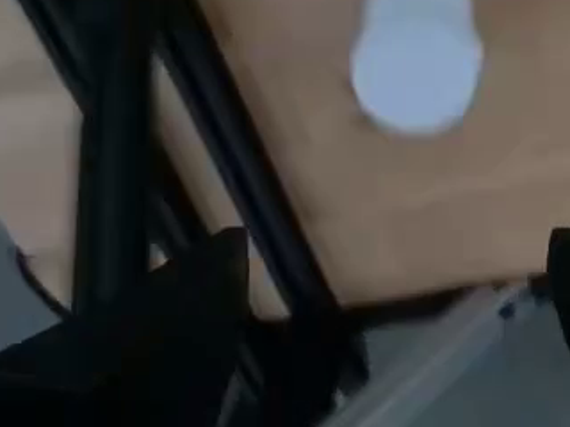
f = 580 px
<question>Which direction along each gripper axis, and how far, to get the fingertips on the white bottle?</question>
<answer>1.0cm to the right, 2.5cm up, 8.2cm forward</answer>
